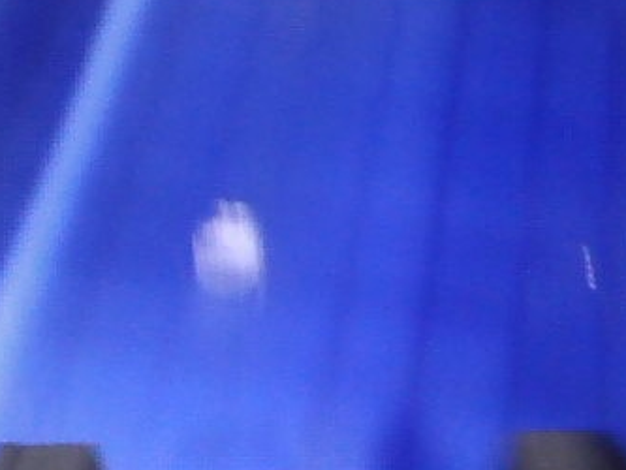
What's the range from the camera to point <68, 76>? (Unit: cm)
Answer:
41.4 cm.
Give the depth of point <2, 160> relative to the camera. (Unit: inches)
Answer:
15.2 in.
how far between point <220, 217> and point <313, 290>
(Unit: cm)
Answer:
5.1 cm.
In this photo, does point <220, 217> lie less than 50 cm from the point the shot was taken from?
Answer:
Yes.
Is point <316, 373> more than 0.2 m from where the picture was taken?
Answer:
Yes.
